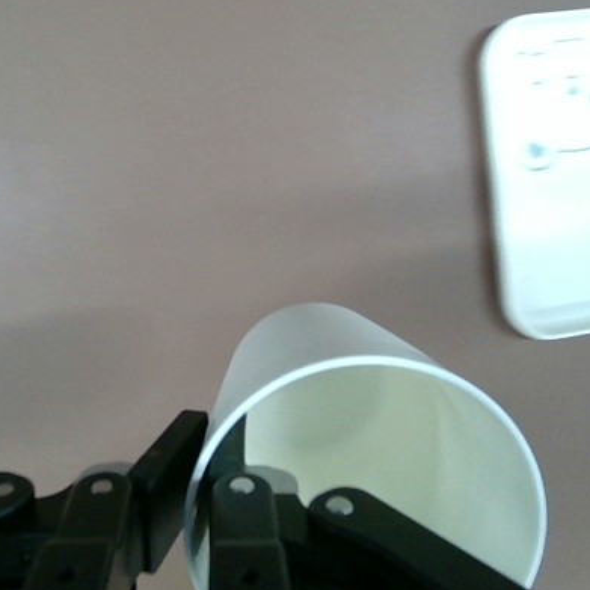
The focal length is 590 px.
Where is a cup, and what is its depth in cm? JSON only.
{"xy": [344, 408], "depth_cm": 21.8}
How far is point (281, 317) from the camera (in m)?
0.23
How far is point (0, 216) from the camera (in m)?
0.37
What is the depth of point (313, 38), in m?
0.39
